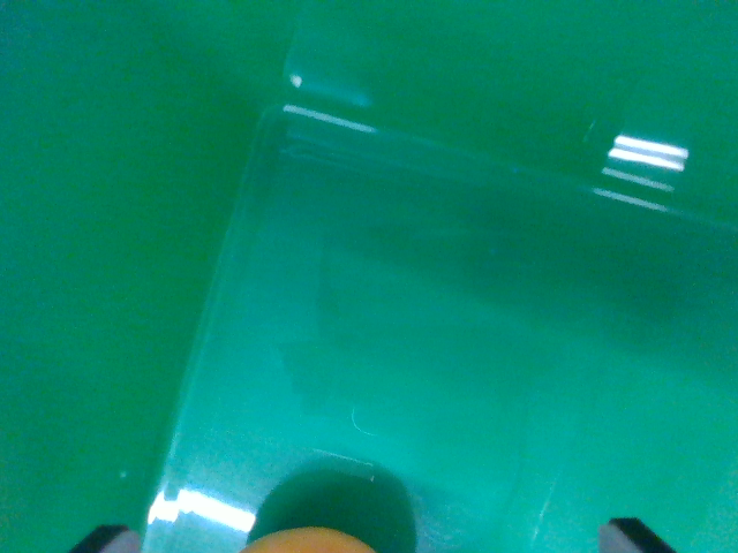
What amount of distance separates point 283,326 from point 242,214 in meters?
0.040

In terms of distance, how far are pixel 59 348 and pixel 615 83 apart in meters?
0.144

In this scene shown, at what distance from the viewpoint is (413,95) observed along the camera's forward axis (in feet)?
0.679

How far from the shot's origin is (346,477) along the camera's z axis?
0.240m

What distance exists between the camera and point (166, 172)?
19.0 cm

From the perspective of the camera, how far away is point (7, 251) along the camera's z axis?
142 millimetres

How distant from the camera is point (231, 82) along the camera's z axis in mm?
207

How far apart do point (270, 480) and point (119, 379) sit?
6.8 centimetres

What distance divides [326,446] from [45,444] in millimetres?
92

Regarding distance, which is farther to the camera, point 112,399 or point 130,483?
point 130,483

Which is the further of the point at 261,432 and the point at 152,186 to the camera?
the point at 261,432

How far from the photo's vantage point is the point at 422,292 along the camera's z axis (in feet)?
0.768

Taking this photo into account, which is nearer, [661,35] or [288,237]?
[661,35]

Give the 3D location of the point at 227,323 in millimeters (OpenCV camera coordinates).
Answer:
(-49, 13, 238)

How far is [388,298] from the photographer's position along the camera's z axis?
235 mm

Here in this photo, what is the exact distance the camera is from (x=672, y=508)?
233 millimetres

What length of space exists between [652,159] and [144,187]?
5.52 inches

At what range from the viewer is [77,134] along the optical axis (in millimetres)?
151

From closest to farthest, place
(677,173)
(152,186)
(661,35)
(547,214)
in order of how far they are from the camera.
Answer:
(661,35) < (152,186) < (677,173) < (547,214)

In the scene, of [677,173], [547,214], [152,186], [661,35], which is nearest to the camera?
[661,35]

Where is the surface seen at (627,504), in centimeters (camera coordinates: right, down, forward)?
(8.4, 7.2, 23.4)

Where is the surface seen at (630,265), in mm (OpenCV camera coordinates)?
(83, -6, 229)

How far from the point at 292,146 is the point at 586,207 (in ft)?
0.322
